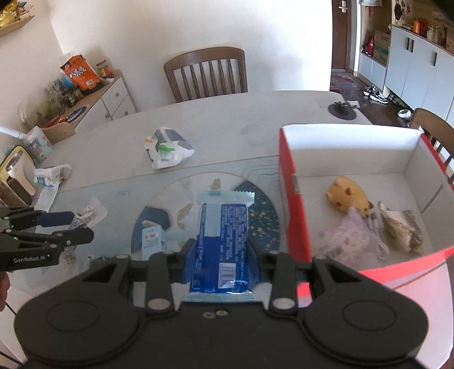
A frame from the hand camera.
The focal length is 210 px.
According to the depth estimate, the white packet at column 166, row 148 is 15.6in from the camera.
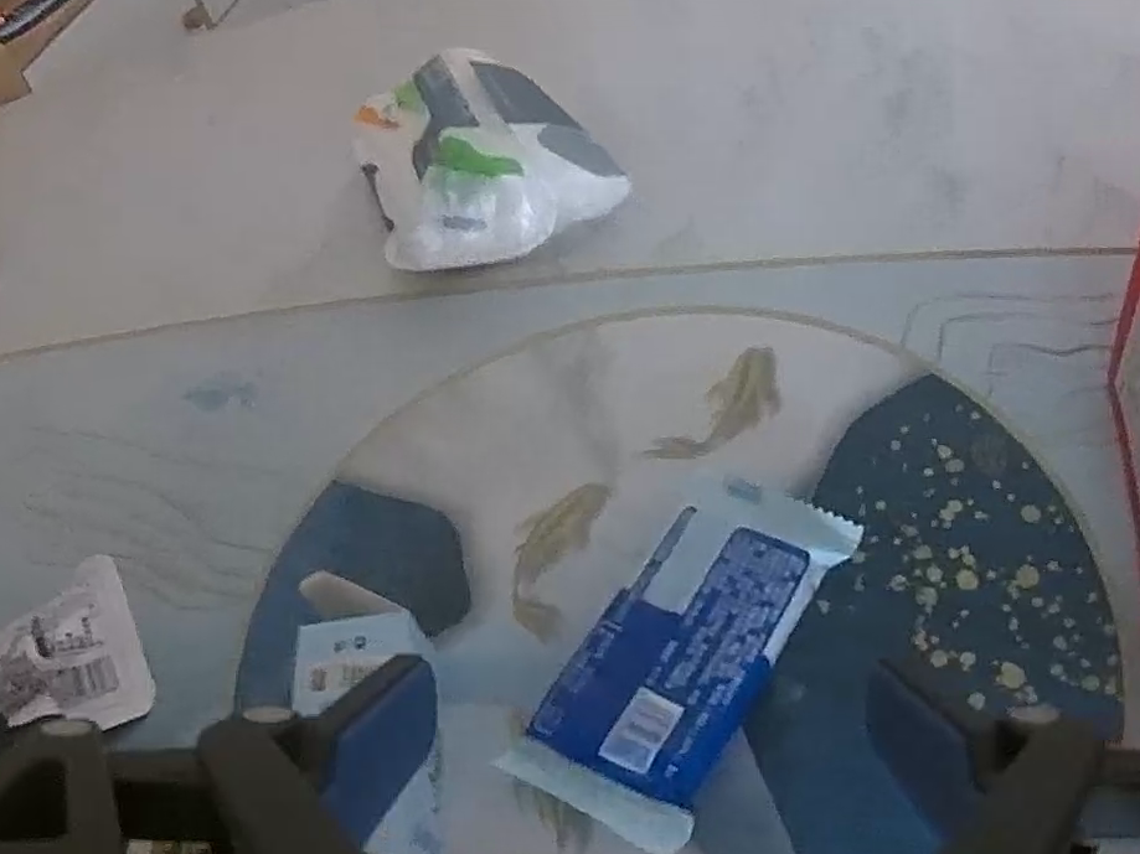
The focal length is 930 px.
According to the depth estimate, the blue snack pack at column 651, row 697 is 8.4in from the camera.
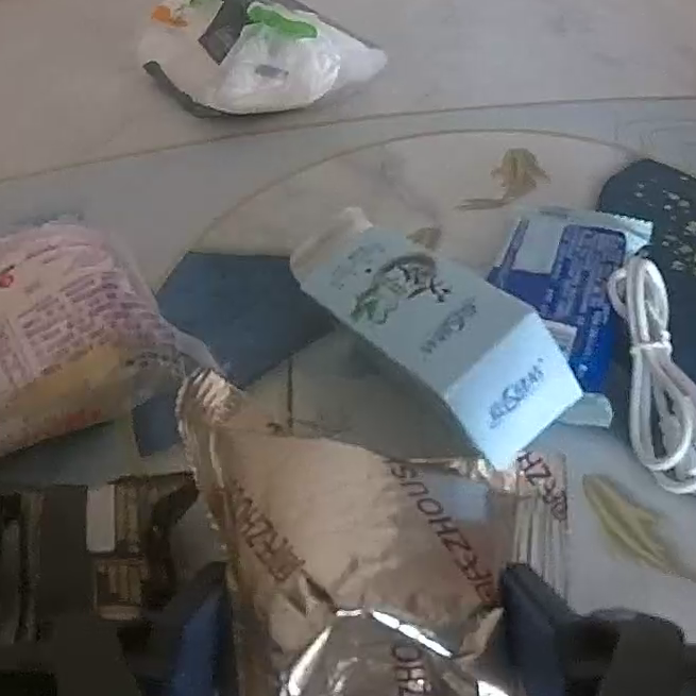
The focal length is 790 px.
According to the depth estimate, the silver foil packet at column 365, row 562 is 5.2in from the camera.
